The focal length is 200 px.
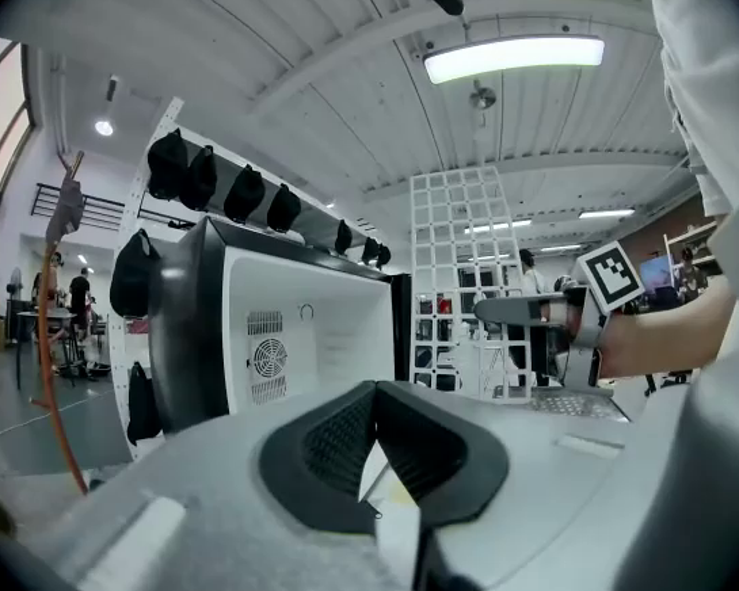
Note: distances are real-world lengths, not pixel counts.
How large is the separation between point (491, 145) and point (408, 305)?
2.510 metres

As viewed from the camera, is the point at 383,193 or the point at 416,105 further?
the point at 383,193

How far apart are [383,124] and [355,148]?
44.3cm

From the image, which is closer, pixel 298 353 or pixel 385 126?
pixel 298 353

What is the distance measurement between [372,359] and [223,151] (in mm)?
1033

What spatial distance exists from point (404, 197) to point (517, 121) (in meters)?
1.765

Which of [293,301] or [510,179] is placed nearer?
[293,301]

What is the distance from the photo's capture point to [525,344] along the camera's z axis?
20.7 centimetres

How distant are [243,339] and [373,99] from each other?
2.055 meters

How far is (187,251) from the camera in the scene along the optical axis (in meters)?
0.147

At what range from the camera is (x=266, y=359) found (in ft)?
1.314

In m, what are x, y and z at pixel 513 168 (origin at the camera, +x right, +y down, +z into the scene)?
(1.783, -1.544, 1.921)

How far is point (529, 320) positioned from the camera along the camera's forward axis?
0.621 ft

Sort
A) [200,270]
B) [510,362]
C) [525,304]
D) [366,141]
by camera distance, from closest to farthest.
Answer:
[200,270] < [525,304] < [510,362] < [366,141]

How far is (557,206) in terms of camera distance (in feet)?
9.225

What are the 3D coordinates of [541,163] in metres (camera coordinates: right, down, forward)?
(2.124, -1.590, 1.739)

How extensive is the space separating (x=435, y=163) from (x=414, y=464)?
9.304 ft

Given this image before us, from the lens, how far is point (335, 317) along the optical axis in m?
0.537

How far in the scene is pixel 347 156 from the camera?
2.069 meters

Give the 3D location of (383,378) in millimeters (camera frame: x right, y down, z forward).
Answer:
(32, 203, 478)

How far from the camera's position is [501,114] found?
4.341 ft

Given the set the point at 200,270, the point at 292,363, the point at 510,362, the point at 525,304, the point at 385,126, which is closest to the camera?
the point at 200,270

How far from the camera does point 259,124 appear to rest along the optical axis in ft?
4.289
